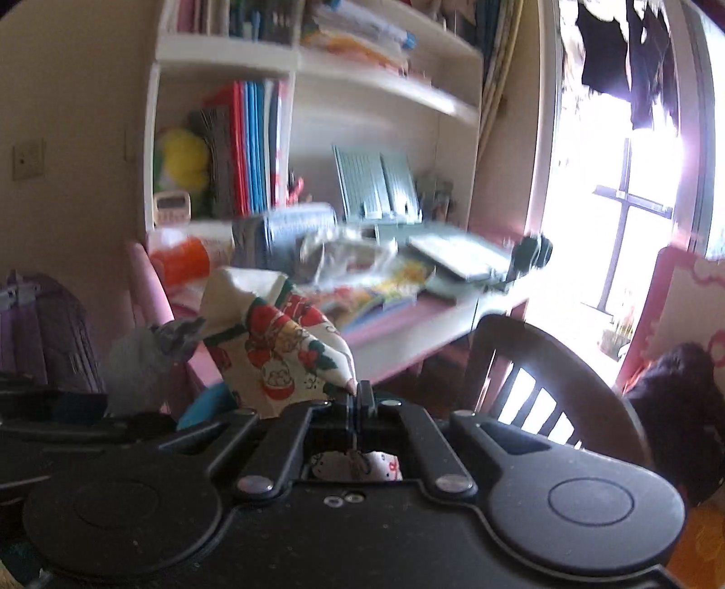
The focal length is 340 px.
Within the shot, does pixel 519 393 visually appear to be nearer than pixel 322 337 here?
No

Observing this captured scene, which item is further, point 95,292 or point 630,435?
point 95,292

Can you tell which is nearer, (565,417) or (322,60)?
(565,417)

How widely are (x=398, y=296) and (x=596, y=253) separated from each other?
2.671m

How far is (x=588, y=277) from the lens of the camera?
95.04 inches

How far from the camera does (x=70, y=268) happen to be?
57.5 centimetres

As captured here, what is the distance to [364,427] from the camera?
0.314 feet

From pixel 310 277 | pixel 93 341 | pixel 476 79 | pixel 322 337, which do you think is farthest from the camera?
pixel 476 79

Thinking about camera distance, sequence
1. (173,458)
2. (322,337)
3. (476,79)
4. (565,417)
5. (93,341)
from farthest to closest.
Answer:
(476,79) > (93,341) > (565,417) > (322,337) > (173,458)

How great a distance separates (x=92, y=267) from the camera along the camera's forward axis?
0.616 meters

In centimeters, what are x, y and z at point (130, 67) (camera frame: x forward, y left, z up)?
(49.1, 52.1, 55.4)

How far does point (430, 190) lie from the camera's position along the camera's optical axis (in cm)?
117.5

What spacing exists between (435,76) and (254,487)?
1413mm

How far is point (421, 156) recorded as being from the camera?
3.881 feet

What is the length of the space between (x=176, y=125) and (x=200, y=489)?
0.772 m

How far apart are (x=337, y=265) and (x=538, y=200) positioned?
1.044 meters

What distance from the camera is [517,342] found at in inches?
18.50

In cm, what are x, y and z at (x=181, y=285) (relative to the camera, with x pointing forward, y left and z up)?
(48.4, 27.8, 3.7)

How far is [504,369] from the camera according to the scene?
54.6 centimetres

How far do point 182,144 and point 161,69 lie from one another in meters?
0.169

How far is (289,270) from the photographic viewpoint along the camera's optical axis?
1.649 feet

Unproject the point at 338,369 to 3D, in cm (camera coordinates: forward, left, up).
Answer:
(12.7, 0.7, -2.3)

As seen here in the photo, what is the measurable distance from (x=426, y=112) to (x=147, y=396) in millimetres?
1298
